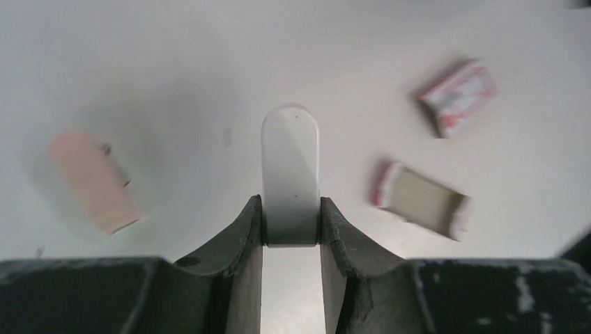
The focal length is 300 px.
Question: Camera distance of the spot at pixel 106,148? Answer in a sentence.
Answer: The depth of the spot at pixel 106,148 is 208 mm.

Question: Camera distance of the spot at pixel 281,18? Answer in a sentence.
Answer: The depth of the spot at pixel 281,18 is 238 mm.

Question: Camera distance of the spot at pixel 542,44? Answer in a sentence.
Answer: The depth of the spot at pixel 542,44 is 282 mm.

